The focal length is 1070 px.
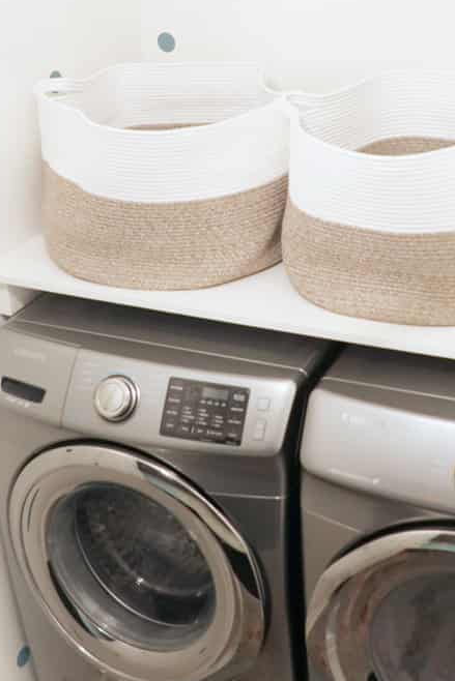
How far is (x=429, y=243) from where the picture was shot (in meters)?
1.41

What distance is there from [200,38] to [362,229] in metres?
0.70

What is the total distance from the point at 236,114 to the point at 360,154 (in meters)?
0.55

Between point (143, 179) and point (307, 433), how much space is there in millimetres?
437

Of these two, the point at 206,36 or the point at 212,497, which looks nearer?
the point at 212,497

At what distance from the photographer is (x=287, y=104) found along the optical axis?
1603 millimetres

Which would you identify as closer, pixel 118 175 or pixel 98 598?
pixel 118 175

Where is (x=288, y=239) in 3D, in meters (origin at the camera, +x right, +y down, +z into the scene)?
(0.09, -0.15, 1.56)

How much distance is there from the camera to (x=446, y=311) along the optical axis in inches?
57.0

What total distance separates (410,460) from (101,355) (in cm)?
50

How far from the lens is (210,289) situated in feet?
5.34

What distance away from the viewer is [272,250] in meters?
1.67

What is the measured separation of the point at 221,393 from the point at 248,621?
1.16ft

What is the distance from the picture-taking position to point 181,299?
1601 millimetres

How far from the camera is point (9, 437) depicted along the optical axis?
1.71 metres

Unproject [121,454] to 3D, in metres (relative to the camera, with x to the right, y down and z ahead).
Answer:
(-0.15, 0.17, 1.60)

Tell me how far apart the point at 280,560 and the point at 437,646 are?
0.29 m

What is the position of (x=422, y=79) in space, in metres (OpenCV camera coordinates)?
(0.32, -0.43, 1.73)

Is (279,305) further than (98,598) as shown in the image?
No

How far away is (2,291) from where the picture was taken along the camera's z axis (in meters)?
1.78

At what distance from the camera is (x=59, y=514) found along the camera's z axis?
5.83ft
